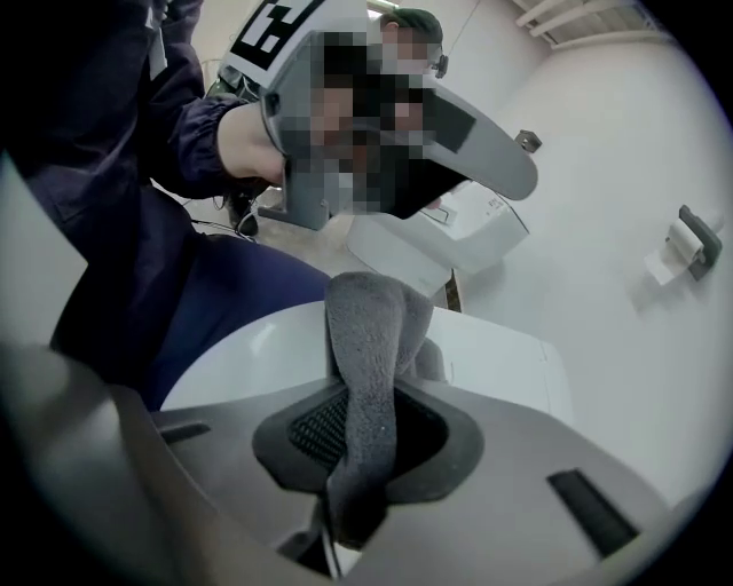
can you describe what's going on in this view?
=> a grey gripper is holding a fuzzy dark grey item over some white surfaces in a white-walled room. someone in dark blue clothes is on the left with another grey device near their hand, and part of the picture is pixelated. a person in a dark cap is in the background.
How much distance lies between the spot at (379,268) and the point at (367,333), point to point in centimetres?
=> ~78.1 cm.
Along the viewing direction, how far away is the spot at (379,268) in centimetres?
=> ~86.7 cm.
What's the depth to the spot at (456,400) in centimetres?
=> ~6.7 cm.
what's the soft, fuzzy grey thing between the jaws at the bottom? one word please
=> sock
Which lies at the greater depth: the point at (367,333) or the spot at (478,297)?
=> The spot at (478,297).
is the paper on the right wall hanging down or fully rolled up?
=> hanging down a bit
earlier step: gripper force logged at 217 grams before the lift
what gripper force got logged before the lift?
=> it was logged at 217 grams.
